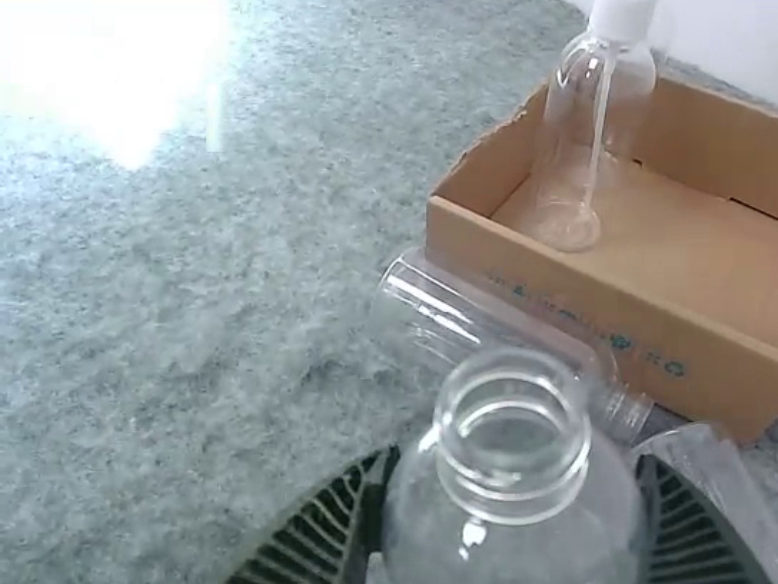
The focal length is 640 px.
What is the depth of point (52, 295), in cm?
28.4
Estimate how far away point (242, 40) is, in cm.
43.2
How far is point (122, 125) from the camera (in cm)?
36.3
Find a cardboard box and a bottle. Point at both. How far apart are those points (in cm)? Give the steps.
Cardboard box: at (710, 284), depth ≈ 32.5 cm
Bottle: at (602, 83), depth ≈ 26.3 cm
Offset in the image plane ≈ 10.1 cm
Depth offset = 32.5 − 26.3 = 6.2 cm
Distance = √(offset in the image plane² + depth offset²) = √(10.1² + 6.2²) = 11.9 cm
